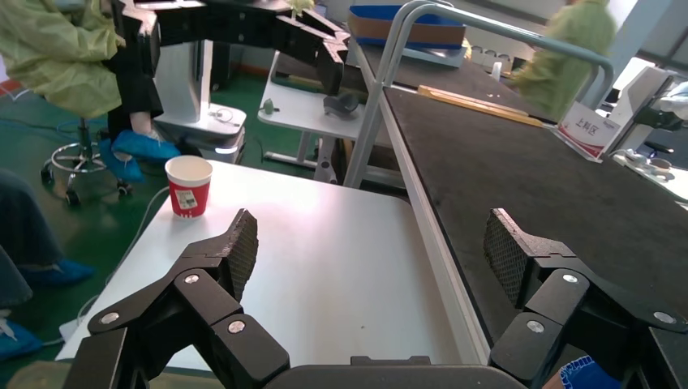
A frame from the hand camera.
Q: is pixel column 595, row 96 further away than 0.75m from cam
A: yes
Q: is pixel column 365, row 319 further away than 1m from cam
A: no
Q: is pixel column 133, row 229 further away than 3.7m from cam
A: no
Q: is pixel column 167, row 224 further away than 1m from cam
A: no
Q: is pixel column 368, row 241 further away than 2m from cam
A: no
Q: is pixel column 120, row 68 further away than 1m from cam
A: yes
